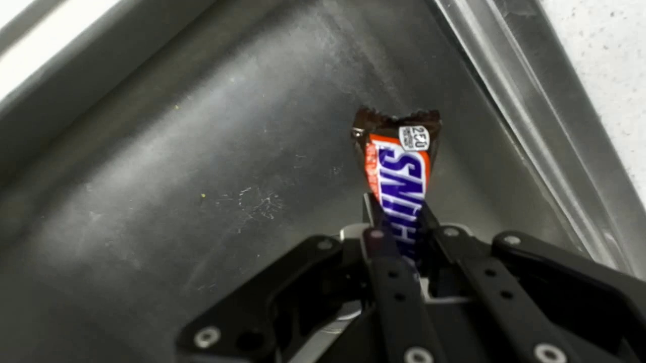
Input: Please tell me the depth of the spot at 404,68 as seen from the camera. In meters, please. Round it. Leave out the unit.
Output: 0.32
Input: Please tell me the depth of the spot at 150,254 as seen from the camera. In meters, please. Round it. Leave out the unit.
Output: 0.35
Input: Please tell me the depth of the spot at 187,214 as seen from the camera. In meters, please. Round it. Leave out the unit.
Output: 0.34
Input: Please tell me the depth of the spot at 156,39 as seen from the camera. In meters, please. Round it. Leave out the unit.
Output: 0.26
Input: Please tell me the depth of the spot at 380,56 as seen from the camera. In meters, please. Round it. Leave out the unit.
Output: 0.32
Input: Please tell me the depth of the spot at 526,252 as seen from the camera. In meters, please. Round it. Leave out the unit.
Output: 0.11
